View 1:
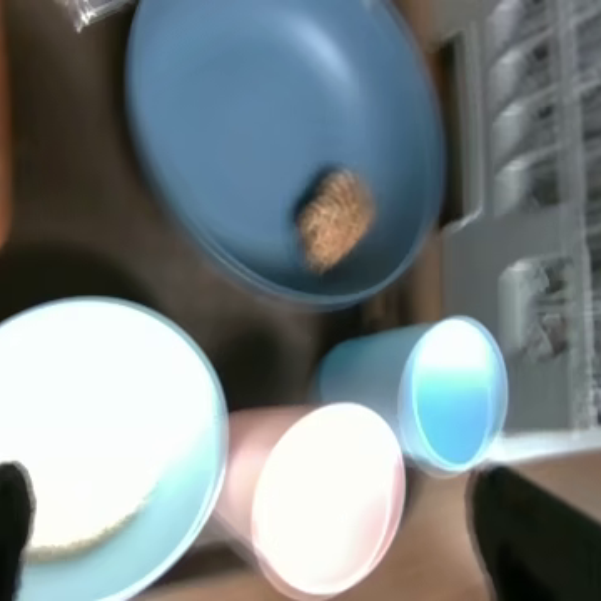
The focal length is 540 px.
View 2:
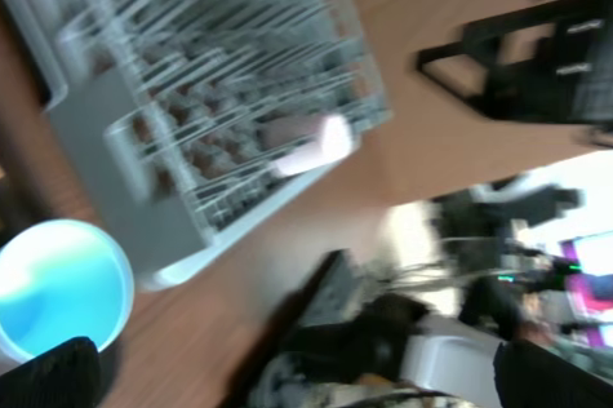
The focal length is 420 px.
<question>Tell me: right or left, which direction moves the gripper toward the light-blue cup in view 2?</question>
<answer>Left</answer>
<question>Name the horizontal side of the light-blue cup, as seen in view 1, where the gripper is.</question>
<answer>Left</answer>
